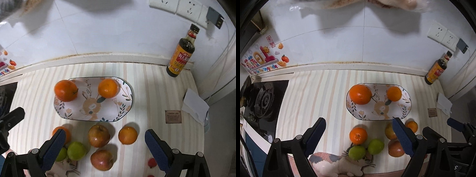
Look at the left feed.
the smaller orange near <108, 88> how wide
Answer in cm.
It's about 6.6 cm across.
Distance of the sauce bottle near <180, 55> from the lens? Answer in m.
Around 0.242 m.
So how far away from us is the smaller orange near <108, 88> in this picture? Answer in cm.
Around 29.8 cm.
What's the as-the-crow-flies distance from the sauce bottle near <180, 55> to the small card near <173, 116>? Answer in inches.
8.4 in
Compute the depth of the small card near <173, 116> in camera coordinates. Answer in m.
Its depth is about 0.293 m.
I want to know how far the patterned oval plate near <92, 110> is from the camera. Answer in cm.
It's roughly 32.8 cm from the lens.
